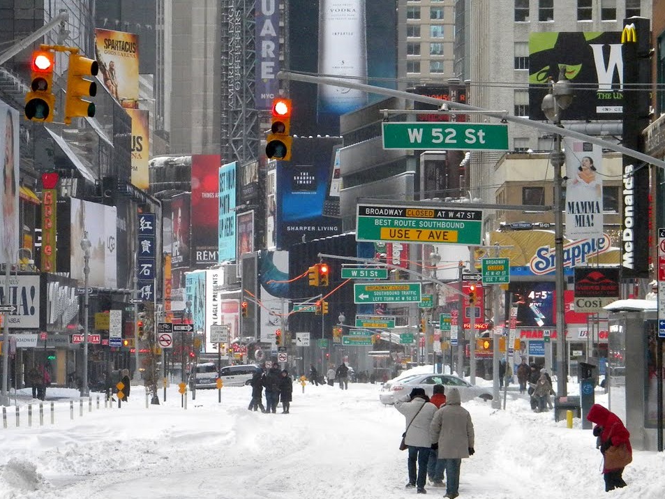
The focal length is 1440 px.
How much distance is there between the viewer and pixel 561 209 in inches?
1352

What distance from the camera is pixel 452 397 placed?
2076cm

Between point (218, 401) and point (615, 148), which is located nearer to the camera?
point (615, 148)

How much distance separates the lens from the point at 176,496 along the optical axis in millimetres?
21185

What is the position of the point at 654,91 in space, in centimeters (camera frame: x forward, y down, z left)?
(4485, -493, -1004)

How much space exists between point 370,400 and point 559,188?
31149 mm

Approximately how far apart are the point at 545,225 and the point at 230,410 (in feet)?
69.5

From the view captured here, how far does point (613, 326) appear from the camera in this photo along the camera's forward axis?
92.7ft

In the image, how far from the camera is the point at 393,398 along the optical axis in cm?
5558

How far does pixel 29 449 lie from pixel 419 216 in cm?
1311

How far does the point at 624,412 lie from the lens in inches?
1079

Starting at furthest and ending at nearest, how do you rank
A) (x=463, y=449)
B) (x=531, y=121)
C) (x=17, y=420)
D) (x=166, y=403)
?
(x=166, y=403) > (x=17, y=420) > (x=531, y=121) > (x=463, y=449)

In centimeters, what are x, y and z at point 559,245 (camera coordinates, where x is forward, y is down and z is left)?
(3443, -10, -544)

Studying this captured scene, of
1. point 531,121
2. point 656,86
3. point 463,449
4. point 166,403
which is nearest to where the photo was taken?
point 463,449

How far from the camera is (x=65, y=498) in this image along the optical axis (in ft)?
67.3

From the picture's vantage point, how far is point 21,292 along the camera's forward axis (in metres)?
72.6

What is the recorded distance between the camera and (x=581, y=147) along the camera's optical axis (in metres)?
57.1

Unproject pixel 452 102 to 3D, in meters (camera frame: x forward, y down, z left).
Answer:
(25.90, -2.64, -2.16)

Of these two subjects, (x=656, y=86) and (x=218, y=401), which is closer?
(x=656, y=86)

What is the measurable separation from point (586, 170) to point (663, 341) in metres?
22.7

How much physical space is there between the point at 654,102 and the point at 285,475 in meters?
24.8

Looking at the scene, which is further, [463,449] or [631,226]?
[631,226]

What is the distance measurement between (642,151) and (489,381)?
95.5 ft
